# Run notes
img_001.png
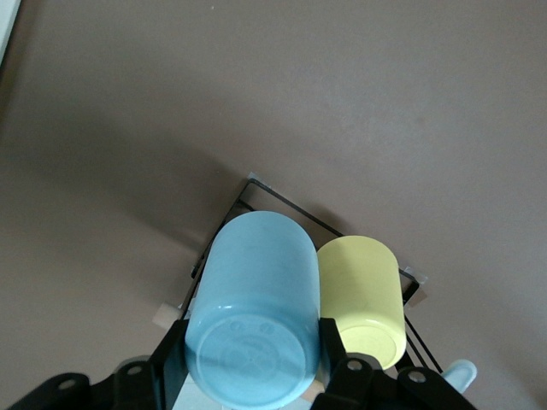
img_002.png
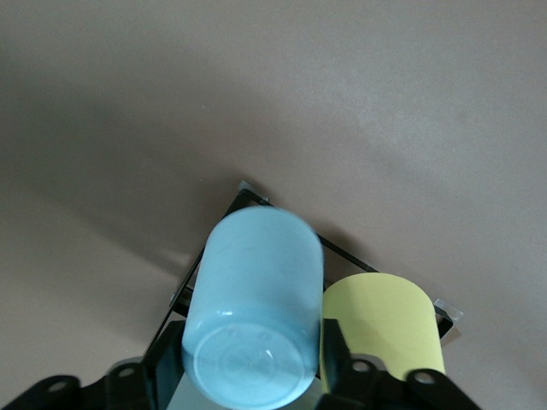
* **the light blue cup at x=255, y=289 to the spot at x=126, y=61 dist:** 0.21 meters
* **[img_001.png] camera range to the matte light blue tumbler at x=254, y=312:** 0.12 meters
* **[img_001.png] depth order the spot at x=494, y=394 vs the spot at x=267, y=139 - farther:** the spot at x=494, y=394
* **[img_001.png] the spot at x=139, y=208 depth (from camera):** 0.36 meters
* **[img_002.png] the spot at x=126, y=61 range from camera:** 0.25 meters
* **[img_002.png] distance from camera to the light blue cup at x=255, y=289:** 0.14 meters
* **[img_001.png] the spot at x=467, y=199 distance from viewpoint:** 0.36 meters
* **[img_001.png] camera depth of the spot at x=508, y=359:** 0.42 meters
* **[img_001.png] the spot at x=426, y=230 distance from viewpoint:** 0.37 meters
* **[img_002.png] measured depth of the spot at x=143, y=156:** 0.27 meters
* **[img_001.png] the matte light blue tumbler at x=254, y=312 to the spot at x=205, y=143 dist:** 0.24 meters
